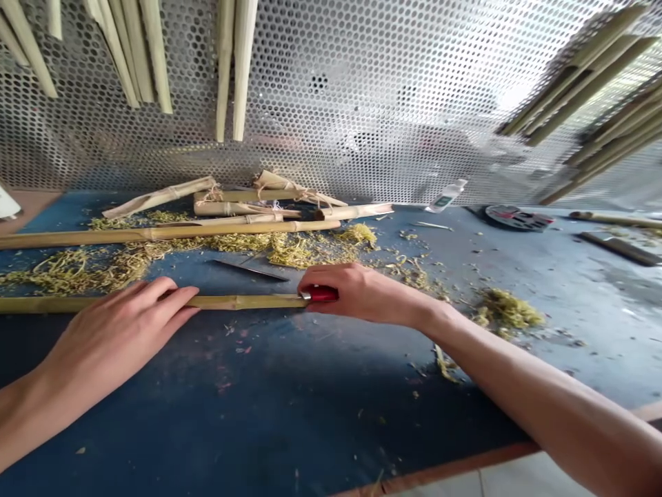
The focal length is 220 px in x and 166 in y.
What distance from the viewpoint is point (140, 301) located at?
16.7 centimetres

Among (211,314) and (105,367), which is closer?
(105,367)

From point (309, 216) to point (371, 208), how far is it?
0.153 meters

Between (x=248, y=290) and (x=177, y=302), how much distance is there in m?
0.112

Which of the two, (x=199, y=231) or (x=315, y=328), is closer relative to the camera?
(x=315, y=328)

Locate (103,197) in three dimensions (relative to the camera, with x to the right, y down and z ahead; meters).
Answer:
(-0.487, -0.148, 0.358)

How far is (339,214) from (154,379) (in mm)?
471

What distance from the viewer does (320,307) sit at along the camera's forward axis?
28.9 centimetres

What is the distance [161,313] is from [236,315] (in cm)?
9.9

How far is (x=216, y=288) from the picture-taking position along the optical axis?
0.285m

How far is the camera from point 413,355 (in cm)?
30.4

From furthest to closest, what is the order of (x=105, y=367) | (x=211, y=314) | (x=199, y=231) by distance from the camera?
(x=199, y=231), (x=211, y=314), (x=105, y=367)

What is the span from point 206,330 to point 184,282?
0.098 meters

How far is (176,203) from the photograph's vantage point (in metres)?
0.414

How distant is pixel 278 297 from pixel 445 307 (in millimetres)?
185

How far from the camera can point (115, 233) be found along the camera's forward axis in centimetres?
26.3

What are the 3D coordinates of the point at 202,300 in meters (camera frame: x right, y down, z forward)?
(-0.157, 0.087, 0.237)

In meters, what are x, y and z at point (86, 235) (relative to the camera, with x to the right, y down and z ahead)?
(-0.365, -0.026, 0.243)

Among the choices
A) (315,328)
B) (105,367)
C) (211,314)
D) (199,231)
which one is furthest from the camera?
(199,231)

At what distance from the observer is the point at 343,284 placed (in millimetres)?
260

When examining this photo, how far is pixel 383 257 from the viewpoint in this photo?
0.463 metres

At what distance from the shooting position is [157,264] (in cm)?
27.6
